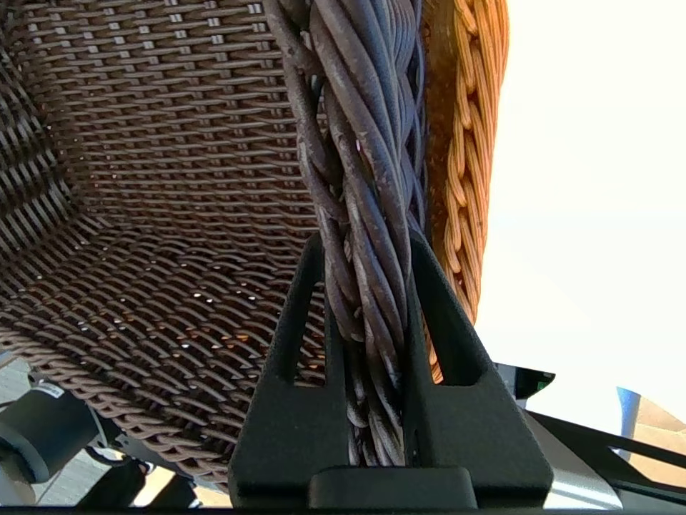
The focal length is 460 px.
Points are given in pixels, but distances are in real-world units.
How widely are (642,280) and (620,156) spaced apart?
2.72 inches

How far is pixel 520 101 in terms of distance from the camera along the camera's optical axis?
0.270m

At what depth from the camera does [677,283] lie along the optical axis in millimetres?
253

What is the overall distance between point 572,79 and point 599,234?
86mm

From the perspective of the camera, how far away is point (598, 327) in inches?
10.85

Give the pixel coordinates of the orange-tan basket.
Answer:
(466,143)

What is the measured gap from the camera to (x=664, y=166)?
0.819 ft

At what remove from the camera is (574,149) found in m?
0.265

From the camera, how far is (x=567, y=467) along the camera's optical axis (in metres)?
0.304

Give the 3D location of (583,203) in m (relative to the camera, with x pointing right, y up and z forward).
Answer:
(0.136, 0.031, 0.269)

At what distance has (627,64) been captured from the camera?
0.796 feet

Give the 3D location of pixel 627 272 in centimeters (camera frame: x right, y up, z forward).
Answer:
(15.7, -0.8, 26.4)

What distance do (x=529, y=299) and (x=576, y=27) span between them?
0.153 m

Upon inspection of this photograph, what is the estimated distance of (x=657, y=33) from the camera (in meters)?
0.233

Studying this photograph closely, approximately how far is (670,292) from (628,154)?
0.077 metres
